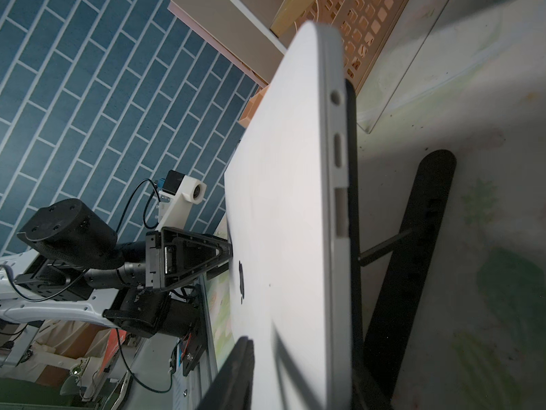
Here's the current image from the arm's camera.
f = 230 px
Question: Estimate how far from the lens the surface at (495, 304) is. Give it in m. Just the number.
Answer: 0.131

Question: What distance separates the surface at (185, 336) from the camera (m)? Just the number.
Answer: 0.457

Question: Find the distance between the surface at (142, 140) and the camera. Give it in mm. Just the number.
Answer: 672

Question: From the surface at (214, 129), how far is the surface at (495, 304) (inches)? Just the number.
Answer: 28.0

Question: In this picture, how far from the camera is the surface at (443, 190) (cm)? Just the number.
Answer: 17.8

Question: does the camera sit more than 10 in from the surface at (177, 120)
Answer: Yes

